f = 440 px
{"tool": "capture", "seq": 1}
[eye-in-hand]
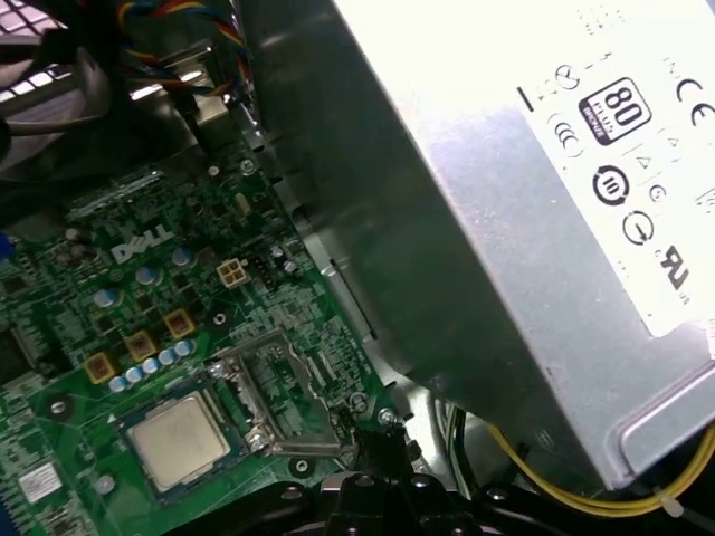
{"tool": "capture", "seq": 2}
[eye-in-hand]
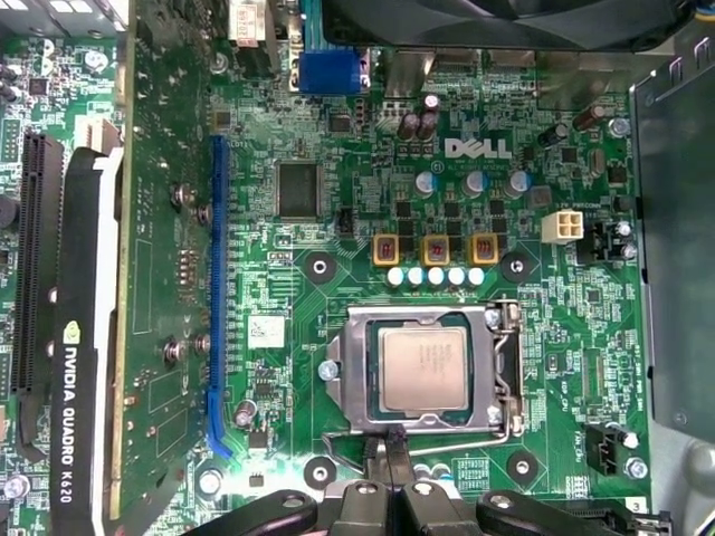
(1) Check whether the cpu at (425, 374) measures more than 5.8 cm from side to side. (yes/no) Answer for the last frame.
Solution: no
